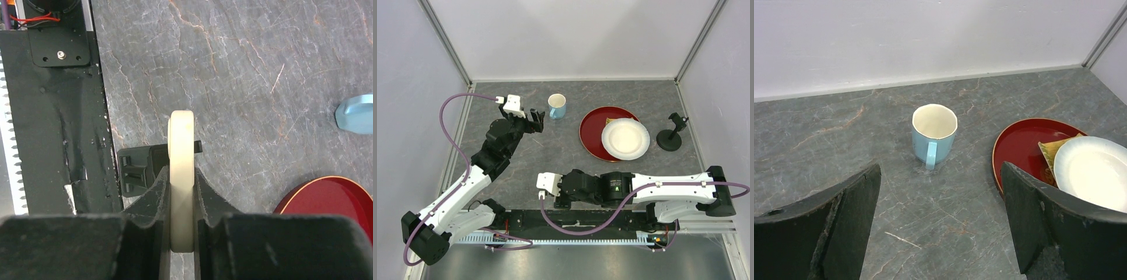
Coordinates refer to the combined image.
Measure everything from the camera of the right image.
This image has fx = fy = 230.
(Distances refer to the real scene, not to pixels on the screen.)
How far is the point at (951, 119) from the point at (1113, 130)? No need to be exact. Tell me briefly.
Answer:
My estimate is 49 cm.
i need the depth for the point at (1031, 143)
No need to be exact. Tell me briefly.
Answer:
It's roughly 55 cm from the lens.
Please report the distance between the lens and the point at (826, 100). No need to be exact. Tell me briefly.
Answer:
Looks like 56 cm.
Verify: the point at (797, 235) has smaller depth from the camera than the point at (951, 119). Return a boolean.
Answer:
true
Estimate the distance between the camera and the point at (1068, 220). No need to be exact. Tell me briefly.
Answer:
7 cm, roughly.
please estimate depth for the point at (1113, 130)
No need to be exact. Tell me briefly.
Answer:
It's roughly 62 cm from the lens.
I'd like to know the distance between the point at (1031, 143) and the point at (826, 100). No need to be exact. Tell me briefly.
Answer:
It comes to 51 cm.
